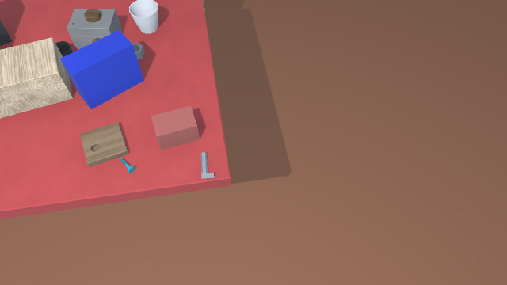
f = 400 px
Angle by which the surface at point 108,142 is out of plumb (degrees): 90°
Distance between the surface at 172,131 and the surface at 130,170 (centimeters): 9 centimeters
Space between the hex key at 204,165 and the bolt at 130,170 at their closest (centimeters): 11 centimeters
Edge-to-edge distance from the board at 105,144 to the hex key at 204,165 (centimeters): 12 centimeters
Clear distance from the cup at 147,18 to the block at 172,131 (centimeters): 24 centimeters
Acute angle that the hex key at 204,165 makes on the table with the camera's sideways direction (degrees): 84°
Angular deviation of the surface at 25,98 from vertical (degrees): 0°
